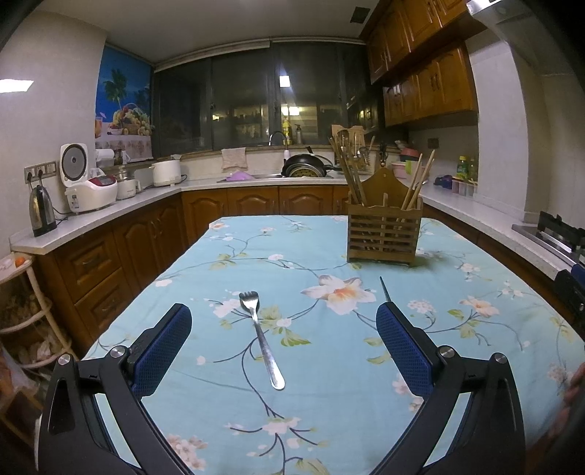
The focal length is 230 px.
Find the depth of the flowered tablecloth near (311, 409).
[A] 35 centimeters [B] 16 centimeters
B
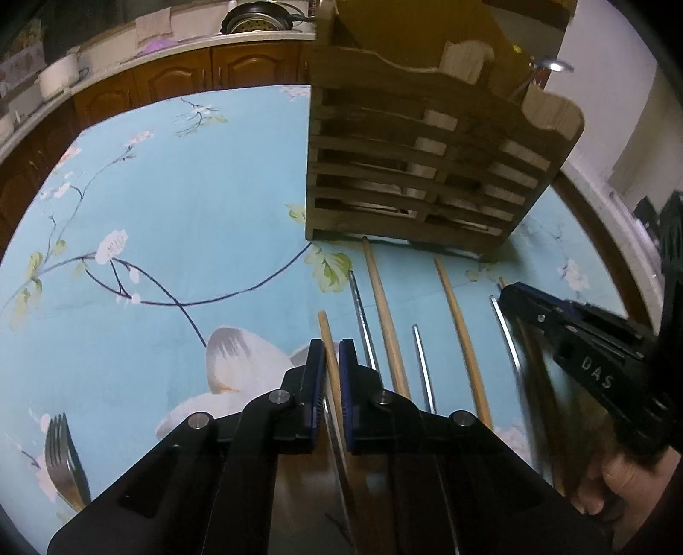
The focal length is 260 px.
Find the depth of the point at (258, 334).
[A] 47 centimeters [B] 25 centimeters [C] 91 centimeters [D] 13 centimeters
D
